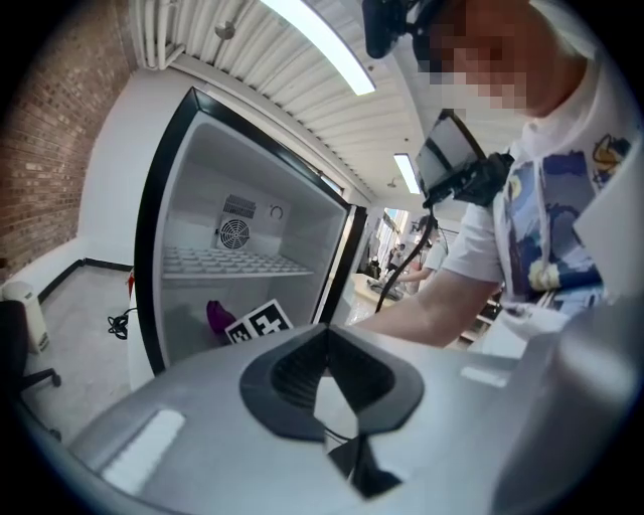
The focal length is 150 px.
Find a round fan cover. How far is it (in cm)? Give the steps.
Location: (233, 233)
Opposite edges: (219, 234), (249, 234)
Size in the image = 249 - 219 = 30 px
Physical size: about 7.5 cm
Distance from the camera = focal length * physical size / size in the image = 150 * 7.5 / 30 = 37.5 cm
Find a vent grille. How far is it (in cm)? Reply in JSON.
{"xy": [237, 206], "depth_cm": 34.8}
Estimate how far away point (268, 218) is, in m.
0.43
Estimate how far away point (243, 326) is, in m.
0.19
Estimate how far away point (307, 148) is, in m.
2.34
